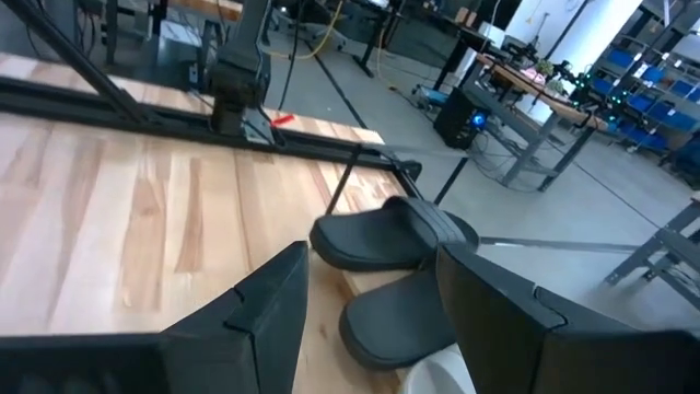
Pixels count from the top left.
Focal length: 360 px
Distance of the black slide at (380,240) from the gripper fingertips (centimeters)? Answer in JSON.

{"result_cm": 36.6}

